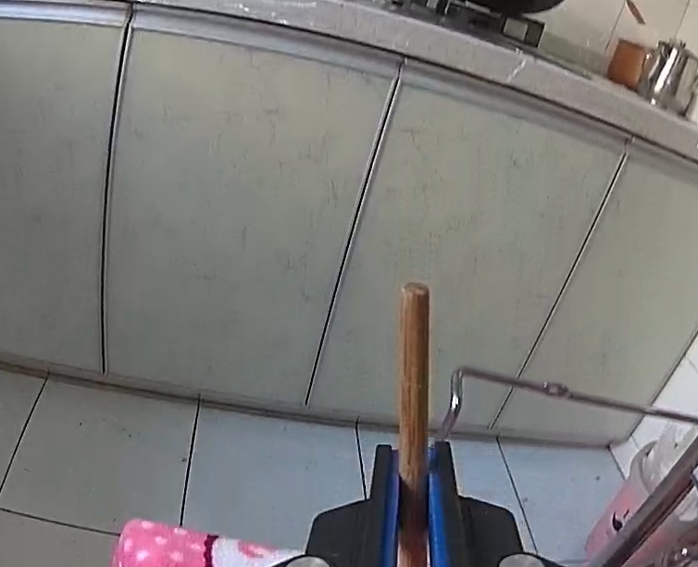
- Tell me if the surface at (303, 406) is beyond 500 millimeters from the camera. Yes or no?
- yes
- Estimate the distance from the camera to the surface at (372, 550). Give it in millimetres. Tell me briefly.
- Roughly 87 millimeters.
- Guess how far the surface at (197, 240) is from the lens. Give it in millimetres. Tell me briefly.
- Looks like 900 millimeters.
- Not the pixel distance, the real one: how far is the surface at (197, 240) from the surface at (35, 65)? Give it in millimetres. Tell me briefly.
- Looks like 391 millimeters.
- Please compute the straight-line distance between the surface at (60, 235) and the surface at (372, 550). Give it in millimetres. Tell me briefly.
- Roughly 935 millimeters in a straight line.
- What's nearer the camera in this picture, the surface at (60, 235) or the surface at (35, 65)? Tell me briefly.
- The surface at (35, 65) is nearer.
